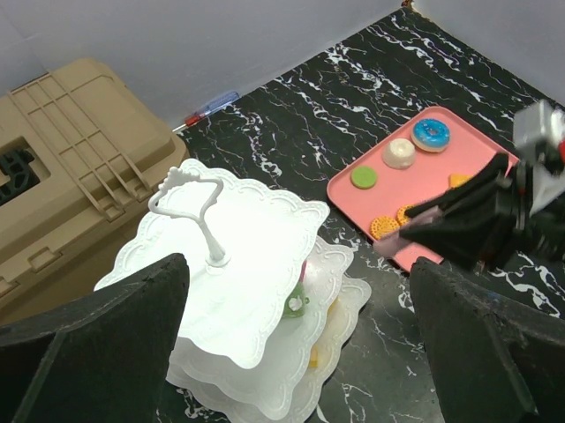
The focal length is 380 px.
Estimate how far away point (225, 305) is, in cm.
29.7
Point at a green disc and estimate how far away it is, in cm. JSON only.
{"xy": [364, 176], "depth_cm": 65.5}
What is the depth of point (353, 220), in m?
0.613
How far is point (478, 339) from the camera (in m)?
0.090
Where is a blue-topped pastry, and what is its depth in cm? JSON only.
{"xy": [431, 134], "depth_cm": 67.6}
